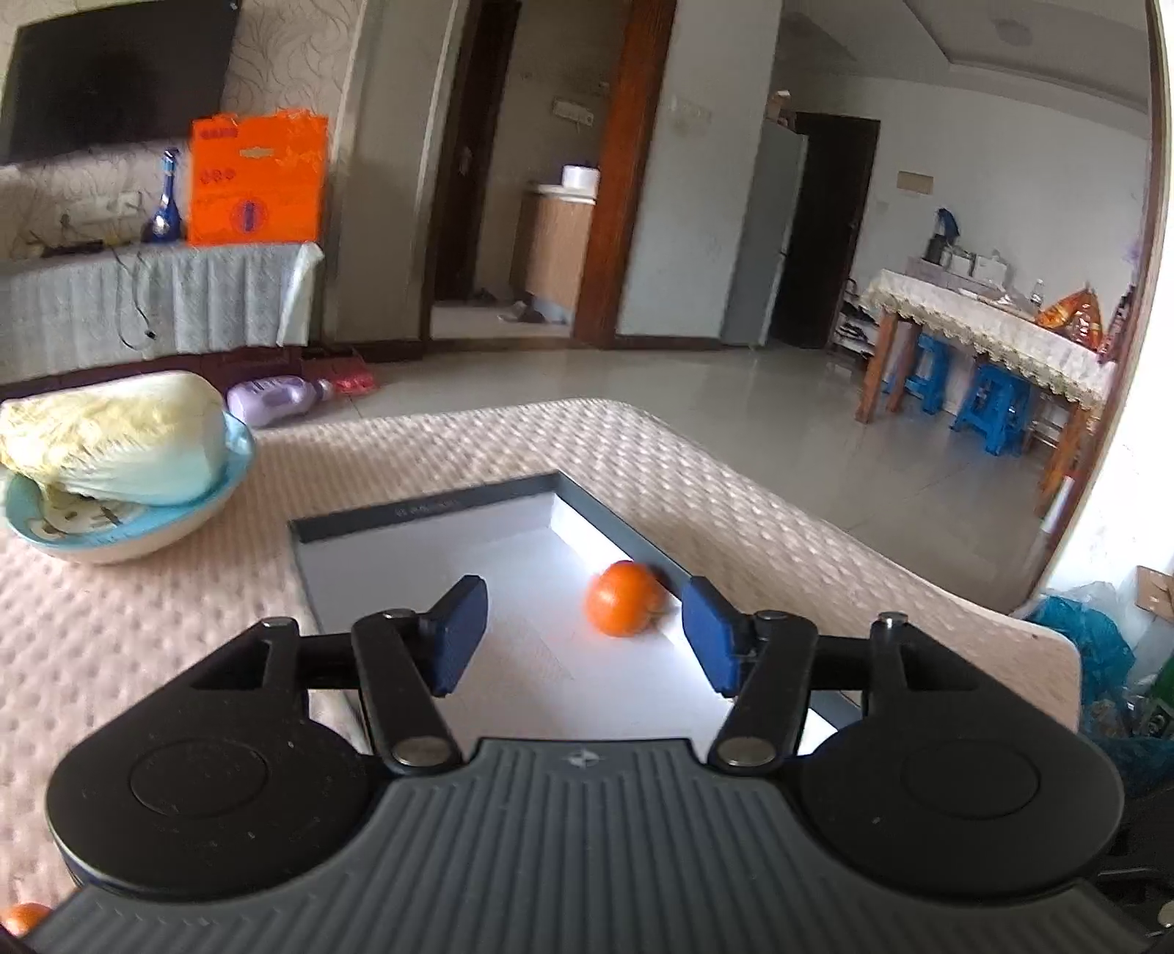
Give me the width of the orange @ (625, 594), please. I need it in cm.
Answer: 4.0 centimetres
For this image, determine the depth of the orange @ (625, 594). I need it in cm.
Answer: Roughly 26.7 centimetres from the viewpoint.
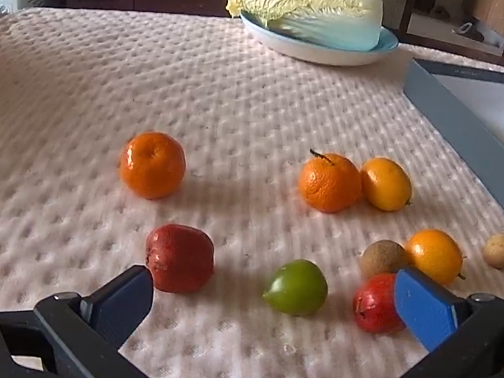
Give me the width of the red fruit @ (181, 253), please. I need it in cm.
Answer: 3.2 centimetres
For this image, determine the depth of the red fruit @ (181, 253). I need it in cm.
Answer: Roughly 19.0 centimetres from the viewpoint.
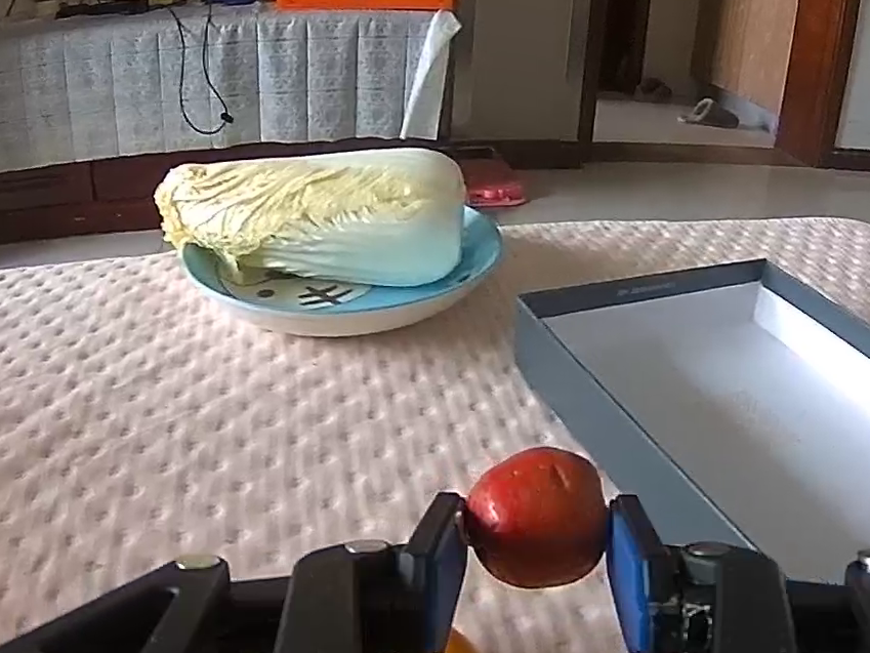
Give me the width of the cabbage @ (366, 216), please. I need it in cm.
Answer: 7.3 centimetres
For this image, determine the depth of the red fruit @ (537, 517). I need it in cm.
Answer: Roughly 14.2 centimetres from the viewpoint.
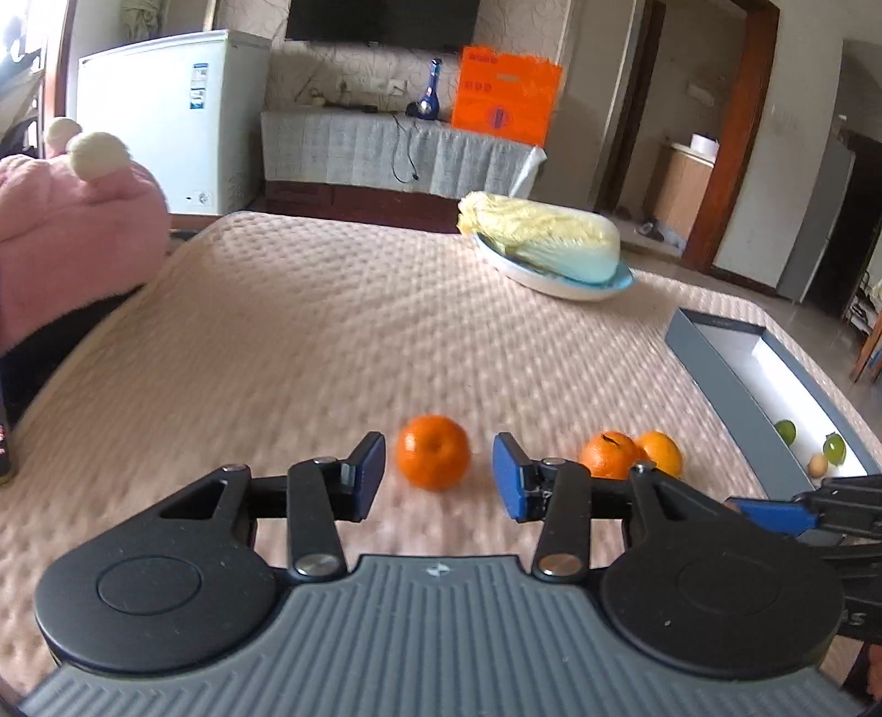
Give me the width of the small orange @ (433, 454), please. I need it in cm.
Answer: 3.9 centimetres
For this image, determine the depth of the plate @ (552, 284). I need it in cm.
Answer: Roughly 41.1 centimetres from the viewpoint.
